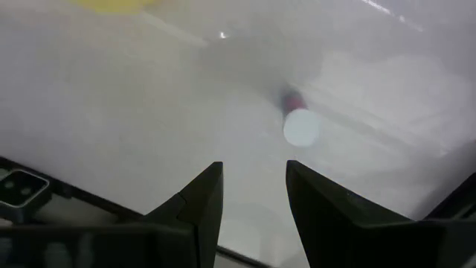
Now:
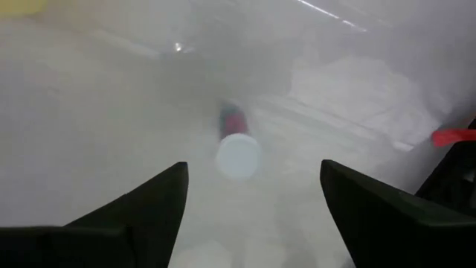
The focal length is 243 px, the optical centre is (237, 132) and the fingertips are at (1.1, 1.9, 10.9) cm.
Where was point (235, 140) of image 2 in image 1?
[301, 114]
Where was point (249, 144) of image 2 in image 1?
[312, 119]
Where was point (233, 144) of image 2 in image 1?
[299, 117]
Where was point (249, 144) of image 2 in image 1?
[312, 119]
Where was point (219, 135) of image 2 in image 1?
[282, 112]
